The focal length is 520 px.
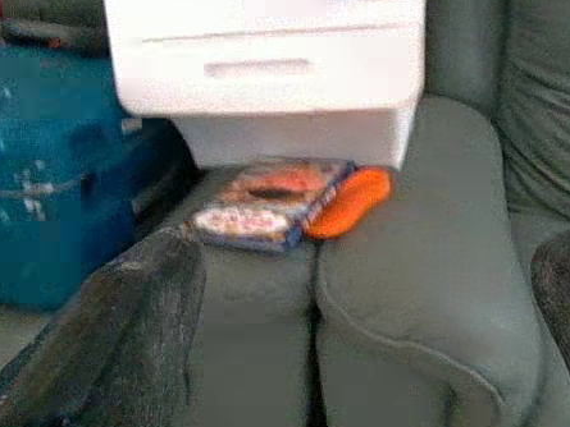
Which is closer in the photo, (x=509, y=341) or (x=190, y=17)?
(x=509, y=341)

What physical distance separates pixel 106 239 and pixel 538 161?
67.7 centimetres

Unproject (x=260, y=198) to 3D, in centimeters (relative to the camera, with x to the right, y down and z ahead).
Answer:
(-2.7, -1.7, 59.6)

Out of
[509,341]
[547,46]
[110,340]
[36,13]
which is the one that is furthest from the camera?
[36,13]

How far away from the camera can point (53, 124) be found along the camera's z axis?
1.878 feet

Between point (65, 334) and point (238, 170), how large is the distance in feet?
2.105

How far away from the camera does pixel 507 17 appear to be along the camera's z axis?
2.837ft

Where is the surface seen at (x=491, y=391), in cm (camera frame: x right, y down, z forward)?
(19.1, 16.5, 45.9)

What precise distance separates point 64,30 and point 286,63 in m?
0.403

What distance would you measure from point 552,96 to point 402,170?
35.6cm

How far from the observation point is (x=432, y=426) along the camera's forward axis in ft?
1.868

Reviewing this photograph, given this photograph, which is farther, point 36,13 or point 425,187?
point 36,13

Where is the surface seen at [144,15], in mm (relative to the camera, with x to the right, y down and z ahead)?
(-161, -227, 605)

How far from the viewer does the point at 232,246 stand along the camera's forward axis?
0.542 meters

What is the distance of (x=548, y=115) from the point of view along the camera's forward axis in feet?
2.665

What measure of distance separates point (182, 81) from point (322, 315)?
1.030 ft

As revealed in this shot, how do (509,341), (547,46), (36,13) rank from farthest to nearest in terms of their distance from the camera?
(36,13) > (547,46) > (509,341)

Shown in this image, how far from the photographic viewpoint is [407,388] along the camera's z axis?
21.55 inches

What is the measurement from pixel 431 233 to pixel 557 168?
407mm

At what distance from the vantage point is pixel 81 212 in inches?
24.08

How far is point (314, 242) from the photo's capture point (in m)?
0.543

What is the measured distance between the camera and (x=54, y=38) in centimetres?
80.3
